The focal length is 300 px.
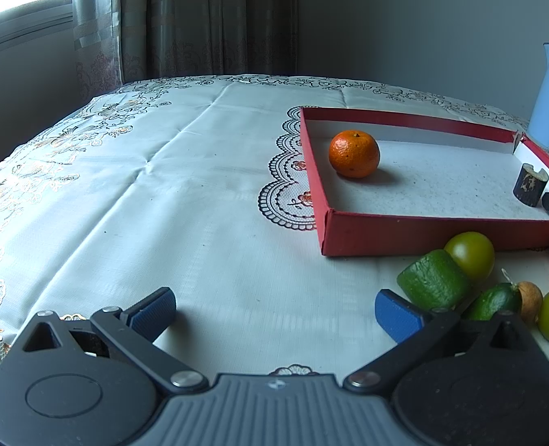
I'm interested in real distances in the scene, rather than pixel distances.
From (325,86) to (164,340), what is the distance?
1.669 feet

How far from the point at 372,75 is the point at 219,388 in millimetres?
1262

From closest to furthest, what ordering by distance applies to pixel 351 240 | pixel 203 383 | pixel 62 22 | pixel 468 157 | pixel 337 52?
1. pixel 203 383
2. pixel 351 240
3. pixel 468 157
4. pixel 62 22
5. pixel 337 52

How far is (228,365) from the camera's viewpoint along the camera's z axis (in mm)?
124

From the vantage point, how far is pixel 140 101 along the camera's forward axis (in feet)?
1.482

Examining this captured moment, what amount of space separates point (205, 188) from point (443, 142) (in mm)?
276

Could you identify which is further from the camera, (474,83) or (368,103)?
(474,83)

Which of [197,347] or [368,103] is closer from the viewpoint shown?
[197,347]

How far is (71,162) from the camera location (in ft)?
0.924

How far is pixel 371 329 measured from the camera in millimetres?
140

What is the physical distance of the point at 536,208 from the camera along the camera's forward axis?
0.226 meters

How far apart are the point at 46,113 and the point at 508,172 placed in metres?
0.940

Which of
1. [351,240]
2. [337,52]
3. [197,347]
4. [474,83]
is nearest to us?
[197,347]

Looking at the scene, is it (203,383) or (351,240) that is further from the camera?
(351,240)

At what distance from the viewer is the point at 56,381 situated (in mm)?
50

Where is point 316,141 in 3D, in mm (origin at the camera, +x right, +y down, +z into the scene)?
(43, -83, 303)

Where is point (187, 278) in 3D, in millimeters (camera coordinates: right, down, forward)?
(-49, 31, 164)

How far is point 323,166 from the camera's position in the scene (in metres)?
0.261

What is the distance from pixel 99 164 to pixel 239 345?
0.817ft

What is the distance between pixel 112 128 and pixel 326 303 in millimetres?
360

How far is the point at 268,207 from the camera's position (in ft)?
0.720

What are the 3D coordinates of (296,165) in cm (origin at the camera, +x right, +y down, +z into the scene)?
(2.0, -5.2, 27.0)

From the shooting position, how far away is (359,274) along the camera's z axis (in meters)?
0.170
